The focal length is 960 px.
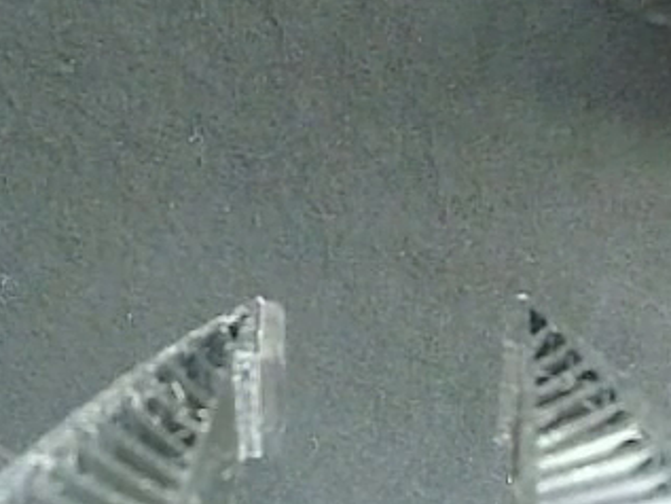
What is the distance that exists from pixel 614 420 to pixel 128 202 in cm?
19.3

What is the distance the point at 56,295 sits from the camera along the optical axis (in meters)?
0.282

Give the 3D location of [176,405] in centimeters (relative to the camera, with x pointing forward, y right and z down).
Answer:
(11.2, -1.8, 1.8)

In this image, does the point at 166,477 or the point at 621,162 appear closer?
the point at 166,477

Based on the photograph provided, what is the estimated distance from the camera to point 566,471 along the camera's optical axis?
0.101m

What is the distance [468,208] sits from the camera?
0.279 m

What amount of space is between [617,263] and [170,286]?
0.130 m

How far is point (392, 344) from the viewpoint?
0.287 m

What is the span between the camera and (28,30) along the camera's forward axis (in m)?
0.267

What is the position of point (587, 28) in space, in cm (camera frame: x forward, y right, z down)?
(27.0, 7.1, -6.3)

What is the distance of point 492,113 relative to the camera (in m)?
0.274

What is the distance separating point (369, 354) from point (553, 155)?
7.9 cm

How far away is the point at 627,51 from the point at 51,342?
0.186 meters

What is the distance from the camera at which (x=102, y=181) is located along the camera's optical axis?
0.904 ft

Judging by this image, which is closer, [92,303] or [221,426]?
[221,426]

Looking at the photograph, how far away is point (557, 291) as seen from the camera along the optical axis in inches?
11.21

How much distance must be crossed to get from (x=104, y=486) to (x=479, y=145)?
19.7cm

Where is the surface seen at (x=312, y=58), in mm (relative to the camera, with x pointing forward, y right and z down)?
(270, -7, -55)

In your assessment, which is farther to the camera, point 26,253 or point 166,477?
point 26,253

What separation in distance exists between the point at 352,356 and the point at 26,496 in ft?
0.642

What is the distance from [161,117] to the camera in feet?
0.893
